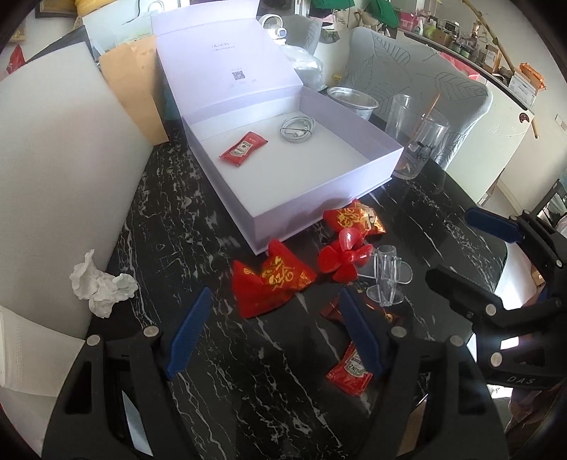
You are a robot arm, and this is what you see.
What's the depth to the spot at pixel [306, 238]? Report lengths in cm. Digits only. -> 22.8
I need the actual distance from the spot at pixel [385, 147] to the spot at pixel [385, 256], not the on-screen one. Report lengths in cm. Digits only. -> 16.4
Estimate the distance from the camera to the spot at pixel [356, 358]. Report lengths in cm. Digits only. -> 15.2
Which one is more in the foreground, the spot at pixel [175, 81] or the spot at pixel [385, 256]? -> spot at pixel [385, 256]
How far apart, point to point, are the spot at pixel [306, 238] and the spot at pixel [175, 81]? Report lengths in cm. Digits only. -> 31.2
